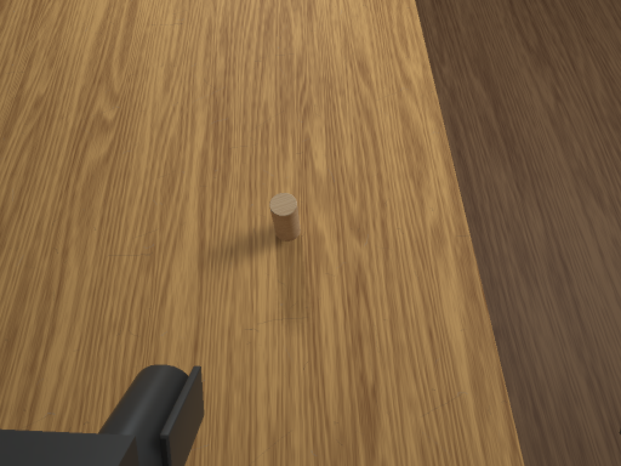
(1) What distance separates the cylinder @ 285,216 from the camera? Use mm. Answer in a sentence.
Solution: The estimated depth of the cylinder @ 285,216 from the camera is 346 millimetres.
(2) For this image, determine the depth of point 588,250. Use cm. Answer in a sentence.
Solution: The estimated depth of point 588,250 from the camera is 110.9 centimetres.
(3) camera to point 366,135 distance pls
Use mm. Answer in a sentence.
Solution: The distance from the camera to point 366,135 is 432 millimetres.
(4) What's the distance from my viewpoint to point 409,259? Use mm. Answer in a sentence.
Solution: In camera coordinates, point 409,259 has a depth of 370 millimetres.
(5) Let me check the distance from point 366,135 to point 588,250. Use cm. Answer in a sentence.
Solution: Point 588,250 lies at a distance from point 366,135 of about 93.1 centimetres.
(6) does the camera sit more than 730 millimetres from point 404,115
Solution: no
